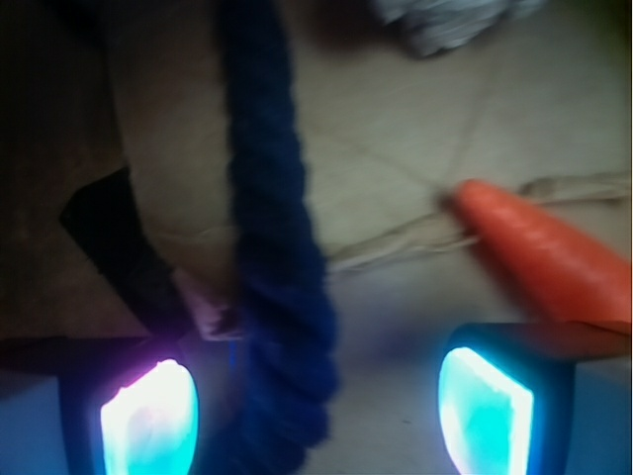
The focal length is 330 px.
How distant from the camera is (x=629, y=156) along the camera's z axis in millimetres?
86
